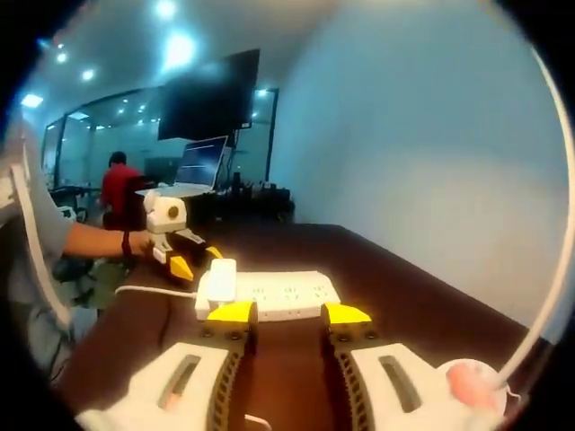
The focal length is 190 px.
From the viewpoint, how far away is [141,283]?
0.243 metres

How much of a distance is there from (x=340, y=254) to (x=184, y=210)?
40.6 centimetres

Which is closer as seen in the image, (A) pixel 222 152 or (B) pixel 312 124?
(A) pixel 222 152

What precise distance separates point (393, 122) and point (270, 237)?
58.3cm

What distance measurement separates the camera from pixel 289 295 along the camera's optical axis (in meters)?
0.249

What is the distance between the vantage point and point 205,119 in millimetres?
693

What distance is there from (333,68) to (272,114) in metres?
1.748

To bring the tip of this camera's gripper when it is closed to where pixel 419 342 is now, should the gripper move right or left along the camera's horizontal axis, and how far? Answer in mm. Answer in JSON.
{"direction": "right", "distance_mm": 169}

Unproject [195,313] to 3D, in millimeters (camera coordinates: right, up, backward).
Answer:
(-129, -132, -214)

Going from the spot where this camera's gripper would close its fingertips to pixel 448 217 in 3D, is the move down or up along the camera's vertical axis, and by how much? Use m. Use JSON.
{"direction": "up", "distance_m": 0.055}

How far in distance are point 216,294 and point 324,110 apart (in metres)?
1.169

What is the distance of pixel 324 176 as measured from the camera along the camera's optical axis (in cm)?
104.3

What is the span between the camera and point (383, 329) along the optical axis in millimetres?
214

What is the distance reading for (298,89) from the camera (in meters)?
1.497

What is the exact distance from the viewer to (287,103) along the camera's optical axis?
186.6 cm

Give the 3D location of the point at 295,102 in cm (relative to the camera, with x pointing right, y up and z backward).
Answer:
(5.4, 109.8, -157.9)

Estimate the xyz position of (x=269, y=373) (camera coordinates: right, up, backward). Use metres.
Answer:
(-0.020, -0.157, -0.144)

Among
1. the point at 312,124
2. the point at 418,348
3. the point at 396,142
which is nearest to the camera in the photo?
the point at 418,348

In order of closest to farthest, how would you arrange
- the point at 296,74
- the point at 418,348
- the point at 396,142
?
the point at 418,348, the point at 396,142, the point at 296,74

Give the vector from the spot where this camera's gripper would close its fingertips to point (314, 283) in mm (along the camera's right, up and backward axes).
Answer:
(27, -46, -152)

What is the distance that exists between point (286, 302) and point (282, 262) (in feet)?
0.617

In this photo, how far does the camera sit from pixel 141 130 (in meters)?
2.054

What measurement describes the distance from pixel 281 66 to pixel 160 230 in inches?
99.63

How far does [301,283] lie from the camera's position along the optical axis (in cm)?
27.9

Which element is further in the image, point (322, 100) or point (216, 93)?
point (322, 100)

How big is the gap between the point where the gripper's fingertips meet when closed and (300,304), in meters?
0.125

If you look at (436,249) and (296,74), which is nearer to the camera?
(436,249)
